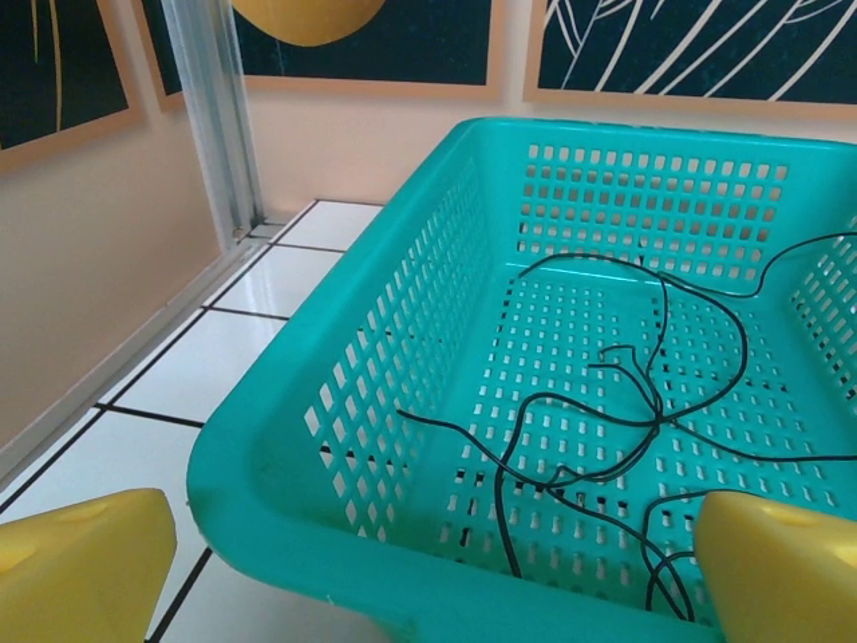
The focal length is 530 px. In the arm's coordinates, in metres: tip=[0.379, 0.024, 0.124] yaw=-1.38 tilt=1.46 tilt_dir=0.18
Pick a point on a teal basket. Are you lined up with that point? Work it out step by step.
Teal basket: at (343, 503)
Going straight down, the gripper lands at: (432, 555)
Gap right in the image ≈ -0.027 m
Gap up in the image ≈ 0.050 m
Image right, in the arm's axes = (cos(yaw), sin(yaw)) = (cos(-1.38), sin(-1.38)) = (0.190, -0.982)
Image up, in the arm's axes = (-sin(yaw), cos(yaw)) = (0.982, 0.190)
Move = gap right * image right + gap up * image up = -0.027 * (0.190, -0.982) + 0.050 * (0.982, 0.190) = (0.044, 0.036) m
New position = tip + move = (0.379, 0.024) + (0.044, 0.036) = (0.423, 0.060) m
Distance to move = sqrt(0.044^2 + 0.036^2) = 0.057 m
Lined up (within 0.02 m)? 0.057 >= 0.02, so no
